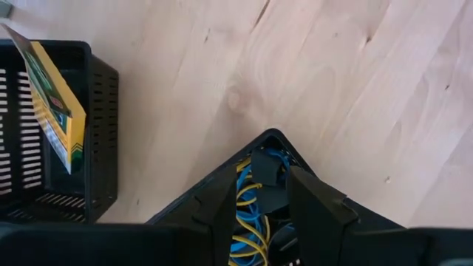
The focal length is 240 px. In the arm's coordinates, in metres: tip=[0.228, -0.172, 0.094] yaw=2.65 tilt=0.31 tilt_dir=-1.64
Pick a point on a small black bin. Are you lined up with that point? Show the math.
Small black bin: pixel (273, 140)
Spot straight below the gripper: (264, 158)
Gap right in the image: about 0.005 m
Gap up in the image: about 0.012 m
Image right, in the arm's axes = (cos(yaw), sin(yaw)) = (cos(2.65), sin(2.65)) = (-0.882, 0.472)
Image up, in the arm's axes = (-sin(yaw), cos(yaw)) = (-0.472, -0.882)
Move = gap right * image right + gap up * image up = 0.005 * (-0.882, 0.472) + 0.012 * (-0.472, -0.882) = (-0.010, -0.008) m
Target = tip + move = (0.228, -0.172) + (-0.010, -0.008) = (0.218, -0.180) m
Distance to move = sqrt((-0.010)^2 + (-0.008)^2) = 0.013 m
Lined up (within 0.02 m)? 0.013 < 0.02, so yes
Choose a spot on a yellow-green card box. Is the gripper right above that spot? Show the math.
Yellow-green card box: pixel (52, 104)
Spot straight below the gripper: (264, 158)
Gap right in the image: about -0.142 m
Gap up in the image: about 0.036 m
Image right, in the arm's axes = (cos(yaw), sin(yaw)) = (cos(2.65), sin(2.65)) = (-0.882, 0.472)
Image up, in the arm's axes = (-sin(yaw), cos(yaw)) = (-0.472, -0.882)
Move = gap right * image right + gap up * image up = -0.142 * (-0.882, 0.472) + 0.036 * (-0.472, -0.882) = (0.108, -0.099) m
Target = tip + move = (0.228, -0.172) + (0.108, -0.099) = (0.336, -0.271) m
Distance to move = sqrt(0.108^2 + (-0.099)^2) = 0.147 m
Lined up (within 0.02 m)? 0.147 >= 0.02, so no
